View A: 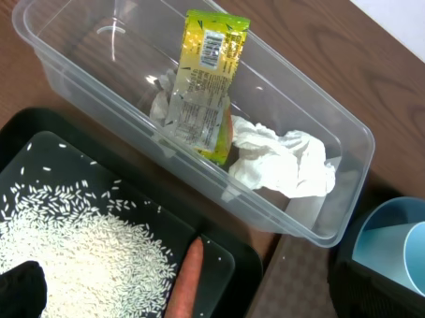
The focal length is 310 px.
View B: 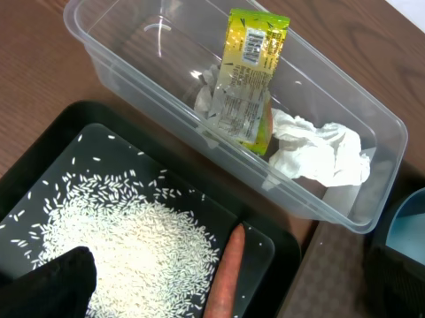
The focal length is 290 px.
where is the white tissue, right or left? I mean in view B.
right
